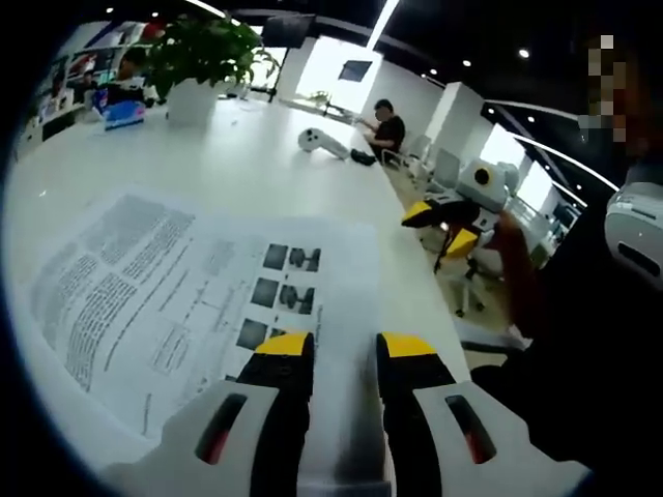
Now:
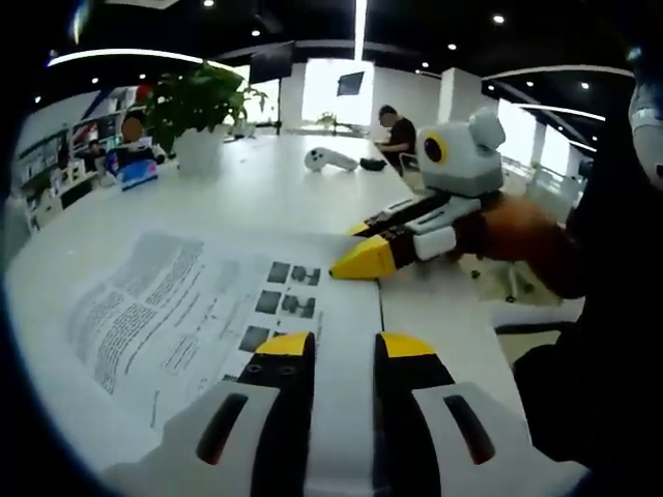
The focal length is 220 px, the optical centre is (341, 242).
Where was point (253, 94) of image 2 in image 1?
[264, 58]
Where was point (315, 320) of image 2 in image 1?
[314, 317]
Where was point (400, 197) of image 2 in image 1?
[387, 195]
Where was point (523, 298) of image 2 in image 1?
[473, 316]
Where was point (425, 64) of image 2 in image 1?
[433, 71]
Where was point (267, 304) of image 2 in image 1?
[264, 295]
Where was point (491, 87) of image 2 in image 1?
[491, 111]
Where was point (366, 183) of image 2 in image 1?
[355, 175]
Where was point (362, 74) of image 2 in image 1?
[369, 63]
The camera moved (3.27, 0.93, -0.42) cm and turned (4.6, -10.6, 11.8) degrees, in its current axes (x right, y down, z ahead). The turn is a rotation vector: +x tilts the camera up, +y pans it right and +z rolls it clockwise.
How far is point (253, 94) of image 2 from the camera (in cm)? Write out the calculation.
Same point in image 1: (264, 58)
Lens distortion: too large to triangulate
Estimated depth ≈ 49.3 cm
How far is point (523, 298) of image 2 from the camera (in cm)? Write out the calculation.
Same point in image 1: (473, 316)
Lens distortion: too large to triangulate
Estimated depth ≈ 119.5 cm
